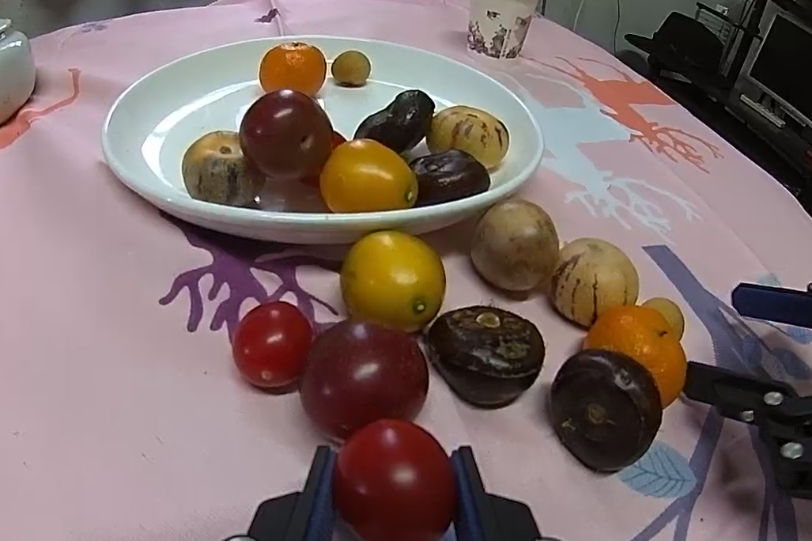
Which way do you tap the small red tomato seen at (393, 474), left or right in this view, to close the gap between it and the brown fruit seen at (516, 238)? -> right
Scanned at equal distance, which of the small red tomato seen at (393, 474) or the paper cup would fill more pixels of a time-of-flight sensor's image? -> the paper cup
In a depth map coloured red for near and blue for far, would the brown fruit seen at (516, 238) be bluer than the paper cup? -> no
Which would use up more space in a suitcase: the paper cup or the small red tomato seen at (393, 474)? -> the paper cup
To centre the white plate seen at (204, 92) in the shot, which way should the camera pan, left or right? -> left
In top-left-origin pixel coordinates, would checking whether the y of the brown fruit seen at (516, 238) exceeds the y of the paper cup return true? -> yes
